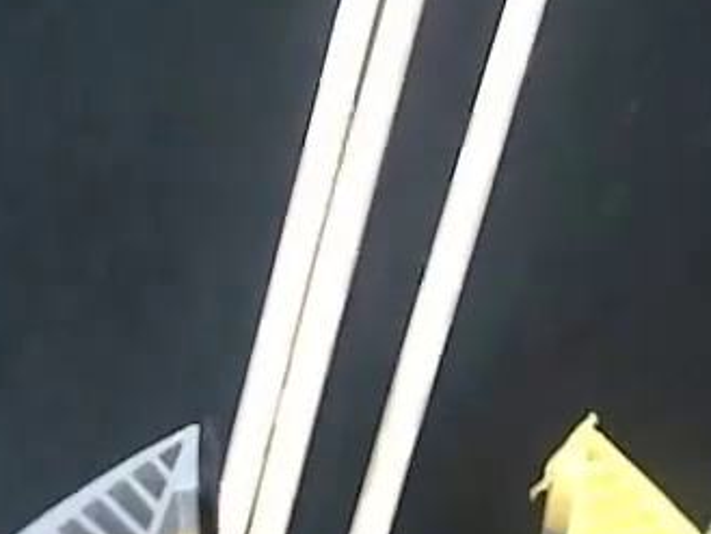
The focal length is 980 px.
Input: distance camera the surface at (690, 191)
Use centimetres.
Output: The surface at (690, 191) sits about 16.4 cm away.
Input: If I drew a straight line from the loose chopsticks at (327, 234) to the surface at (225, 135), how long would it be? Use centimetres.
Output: About 2.3 cm, straight-line.
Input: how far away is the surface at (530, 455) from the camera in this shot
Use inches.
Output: It's 6.5 in away.
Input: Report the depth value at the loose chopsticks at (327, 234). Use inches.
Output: About 6.2 in.
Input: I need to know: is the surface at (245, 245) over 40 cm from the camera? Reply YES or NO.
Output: NO
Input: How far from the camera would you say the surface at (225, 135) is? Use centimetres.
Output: Around 15.8 cm.
